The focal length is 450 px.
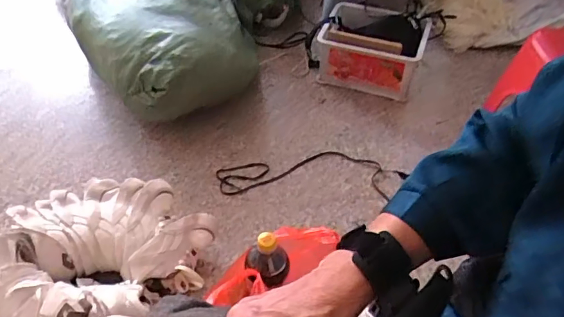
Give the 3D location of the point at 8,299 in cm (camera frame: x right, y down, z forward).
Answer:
(-45.5, 23.5, 73.0)

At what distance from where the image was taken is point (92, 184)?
939mm

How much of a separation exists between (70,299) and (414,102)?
1023 mm

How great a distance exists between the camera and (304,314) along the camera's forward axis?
31.3 cm

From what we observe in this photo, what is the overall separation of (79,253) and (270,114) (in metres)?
0.639

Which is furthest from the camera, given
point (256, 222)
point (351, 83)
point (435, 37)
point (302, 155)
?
point (435, 37)

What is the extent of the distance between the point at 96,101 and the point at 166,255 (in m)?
0.631

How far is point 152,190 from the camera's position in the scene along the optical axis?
904 millimetres

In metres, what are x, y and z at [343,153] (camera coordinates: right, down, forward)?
(0.160, -0.013, 1.186)

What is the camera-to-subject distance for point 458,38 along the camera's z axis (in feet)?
4.916

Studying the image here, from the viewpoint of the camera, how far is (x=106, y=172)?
1116 mm

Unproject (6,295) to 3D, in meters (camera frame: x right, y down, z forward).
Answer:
(-0.459, 0.228, 0.732)

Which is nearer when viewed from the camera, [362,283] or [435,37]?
[362,283]

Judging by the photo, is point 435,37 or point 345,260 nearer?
point 345,260

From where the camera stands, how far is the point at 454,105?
132.8 cm

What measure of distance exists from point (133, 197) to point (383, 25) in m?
0.885

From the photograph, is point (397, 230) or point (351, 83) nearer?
point (397, 230)

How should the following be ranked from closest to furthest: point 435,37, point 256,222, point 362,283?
point 362,283 → point 256,222 → point 435,37

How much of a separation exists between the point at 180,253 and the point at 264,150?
1.318 ft

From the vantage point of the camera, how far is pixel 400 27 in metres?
1.338

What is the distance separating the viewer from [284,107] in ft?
4.303

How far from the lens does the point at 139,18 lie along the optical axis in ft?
3.751

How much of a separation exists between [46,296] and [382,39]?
104.6 centimetres
